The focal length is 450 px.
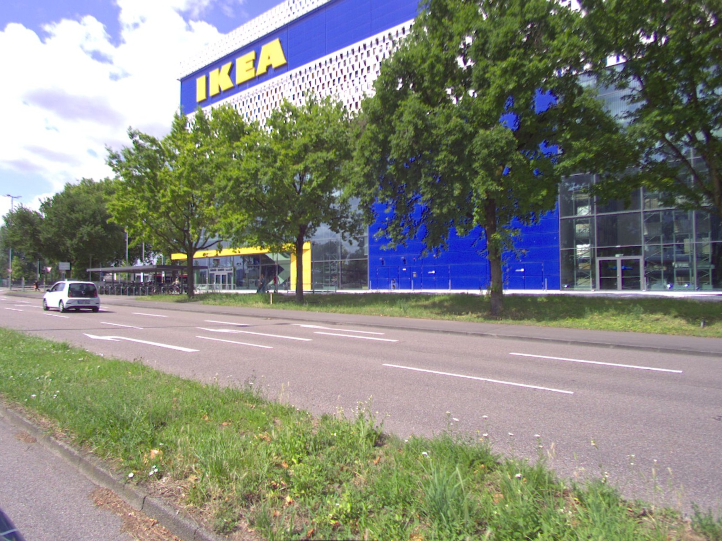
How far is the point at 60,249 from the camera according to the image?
46.0m

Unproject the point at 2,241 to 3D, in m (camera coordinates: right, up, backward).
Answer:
(-37.90, 2.97, -45.00)

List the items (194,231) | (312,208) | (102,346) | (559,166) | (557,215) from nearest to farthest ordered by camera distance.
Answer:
(102,346) < (559,166) < (312,208) < (194,231) < (557,215)

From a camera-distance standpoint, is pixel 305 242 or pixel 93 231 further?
pixel 93 231

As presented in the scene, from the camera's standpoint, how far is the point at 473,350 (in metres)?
10.8

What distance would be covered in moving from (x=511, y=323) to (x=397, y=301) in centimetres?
999

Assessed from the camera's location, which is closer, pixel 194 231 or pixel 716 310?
pixel 716 310

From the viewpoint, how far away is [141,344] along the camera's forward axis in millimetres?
9791

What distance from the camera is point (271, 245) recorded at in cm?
2563

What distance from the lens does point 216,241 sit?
112 feet

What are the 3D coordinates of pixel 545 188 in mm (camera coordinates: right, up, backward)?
(6835, 2982, -17257)

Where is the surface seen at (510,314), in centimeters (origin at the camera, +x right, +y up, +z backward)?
(623, -179, -1941)

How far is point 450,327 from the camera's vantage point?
53.6 ft

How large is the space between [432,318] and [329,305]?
9.13 metres

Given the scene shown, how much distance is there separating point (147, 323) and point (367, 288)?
2809cm

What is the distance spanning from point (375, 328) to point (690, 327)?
34.4ft

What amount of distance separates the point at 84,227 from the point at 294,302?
32.1m

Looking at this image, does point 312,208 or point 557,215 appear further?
point 557,215

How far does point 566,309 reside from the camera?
66.2ft

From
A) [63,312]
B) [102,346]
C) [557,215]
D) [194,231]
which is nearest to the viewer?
[102,346]

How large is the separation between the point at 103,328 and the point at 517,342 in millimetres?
12529

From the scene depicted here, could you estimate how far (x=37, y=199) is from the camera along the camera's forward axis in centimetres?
4770

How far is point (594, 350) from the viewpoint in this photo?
37.9 ft
